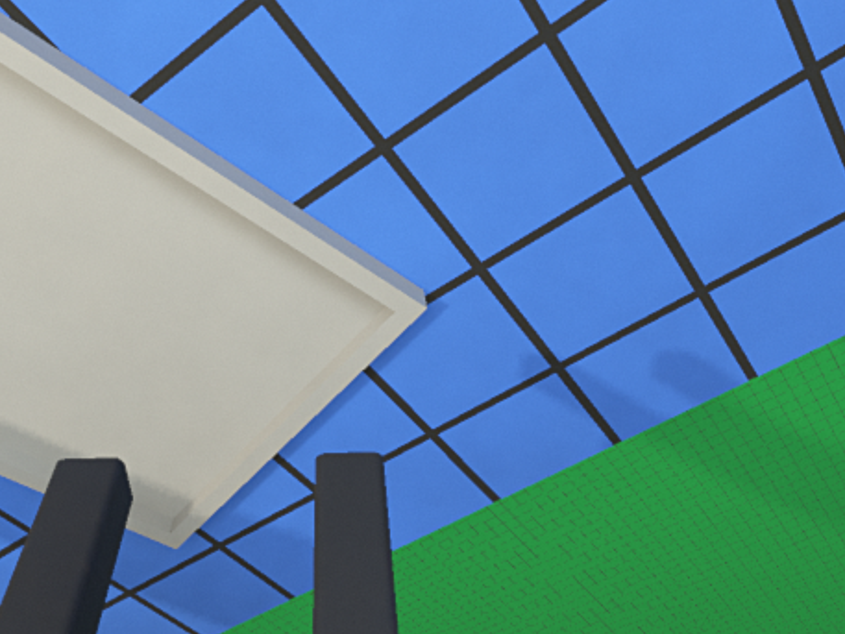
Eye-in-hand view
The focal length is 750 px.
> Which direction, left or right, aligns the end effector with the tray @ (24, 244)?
left
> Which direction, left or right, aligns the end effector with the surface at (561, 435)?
right
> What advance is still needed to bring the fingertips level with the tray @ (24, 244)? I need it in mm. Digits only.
121
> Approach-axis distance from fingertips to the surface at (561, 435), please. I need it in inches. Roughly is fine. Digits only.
5
